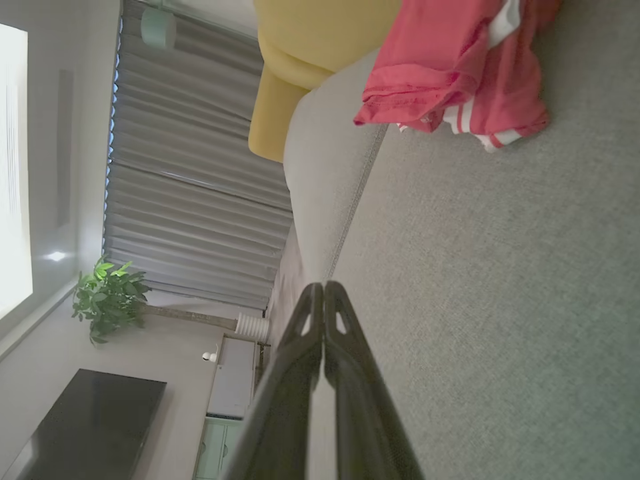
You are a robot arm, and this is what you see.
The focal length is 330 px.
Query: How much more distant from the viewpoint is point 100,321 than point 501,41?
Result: Point 100,321 is 302 centimetres farther back.
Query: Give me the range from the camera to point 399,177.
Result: Around 31 centimetres.
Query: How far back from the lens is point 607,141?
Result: Looks like 13 centimetres.
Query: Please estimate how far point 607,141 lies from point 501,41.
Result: Around 7 centimetres, point to point.
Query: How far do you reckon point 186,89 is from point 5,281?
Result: 247 centimetres
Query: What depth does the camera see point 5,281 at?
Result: About 290 centimetres.
